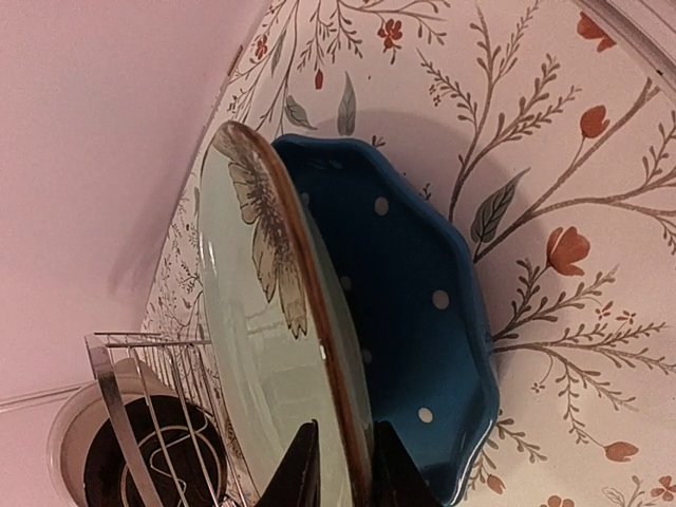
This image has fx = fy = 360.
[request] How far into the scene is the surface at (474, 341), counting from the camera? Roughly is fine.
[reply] 103 mm
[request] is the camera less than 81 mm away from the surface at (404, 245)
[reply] Nope
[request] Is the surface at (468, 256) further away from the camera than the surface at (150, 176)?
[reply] Nope
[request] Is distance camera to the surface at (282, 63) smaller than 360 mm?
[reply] Yep
